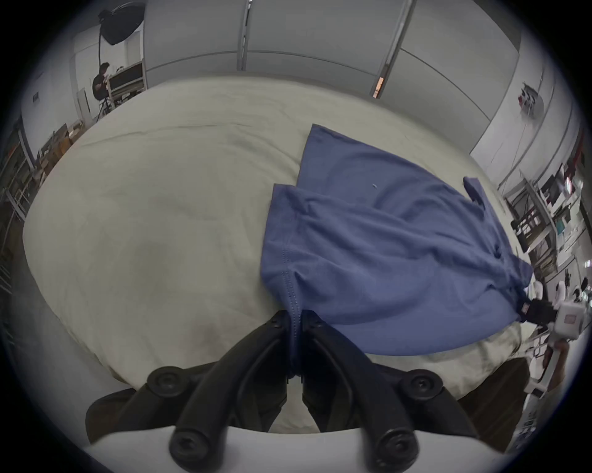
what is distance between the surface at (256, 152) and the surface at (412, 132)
53 cm
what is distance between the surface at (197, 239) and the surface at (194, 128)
22 cm
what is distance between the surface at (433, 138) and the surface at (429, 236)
64 cm
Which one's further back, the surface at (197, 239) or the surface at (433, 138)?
the surface at (433, 138)
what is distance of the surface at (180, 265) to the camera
13 cm
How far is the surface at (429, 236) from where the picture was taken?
19 cm
